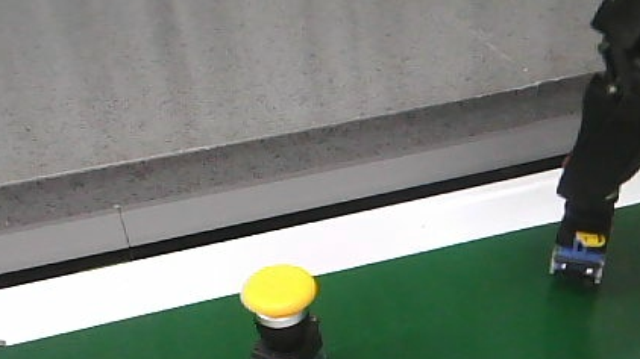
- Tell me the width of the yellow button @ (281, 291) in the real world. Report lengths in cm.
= 3.6
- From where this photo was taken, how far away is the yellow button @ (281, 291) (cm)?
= 35.5
